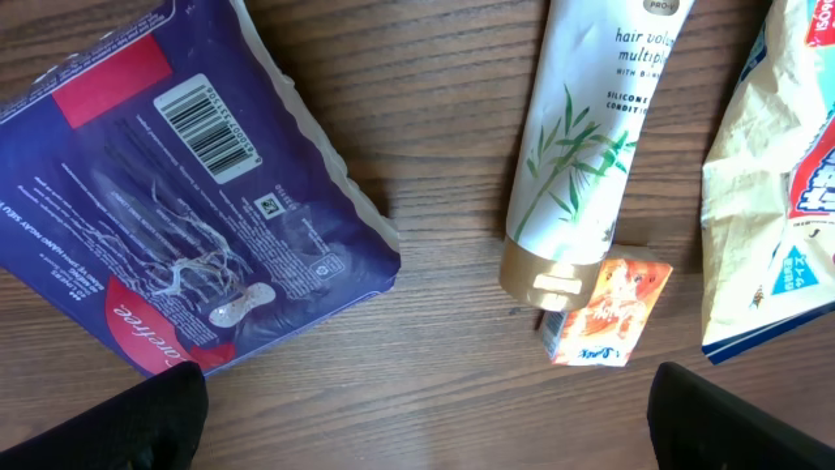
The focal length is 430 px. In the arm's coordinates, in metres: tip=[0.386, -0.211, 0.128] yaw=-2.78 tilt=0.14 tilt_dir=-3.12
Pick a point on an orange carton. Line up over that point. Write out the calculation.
Orange carton: at (590, 334)
Going straight down, the gripper lands at: (383, 175)
Offset right in the image ~ 0.116 m
Offset up in the image ~ -0.092 m
Image right, in the arm's axes = (cos(yaw), sin(yaw)) = (cos(-2.78), sin(-2.78)) = (-0.935, -0.354)
Image up, in the arm's axes = (-sin(yaw), cos(yaw)) = (0.354, -0.935)
Move = offset right * image right + offset up * image up = 0.116 * (-0.935, -0.354) + (-0.092) * (0.354, -0.935) = (-0.141, 0.045) m
Goal = tip + move = (0.386, -0.211) + (-0.141, 0.045) = (0.245, -0.166) m
Distance to move = sqrt((-0.141)**2 + 0.045**2) = 0.148 m
Already lined up (within 0.02 m)? 0.148 >= 0.02, so no
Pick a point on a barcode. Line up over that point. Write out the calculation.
Barcode: at (192, 109)
Going straight down, the gripper lands at: (383, 175)
Offset right in the image ~ -0.061 m
Offset up in the image ~ 0.047 m
Image right, in the arm's axes = (cos(yaw), sin(yaw)) = (cos(-2.78), sin(-2.78)) = (-0.935, -0.354)
Image up, in the arm's axes = (-sin(yaw), cos(yaw)) = (0.354, -0.935)
Move = offset right * image right + offset up * image up = -0.061 * (-0.935, -0.354) + 0.047 * (0.354, -0.935) = (0.074, -0.022) m
Goal = tip + move = (0.386, -0.211) + (0.074, -0.022) = (0.460, -0.233) m
Distance to move = sqrt(0.074**2 + (-0.022)**2) = 0.077 m
Already lined up (within 0.02 m)? 0.077 >= 0.02, so no
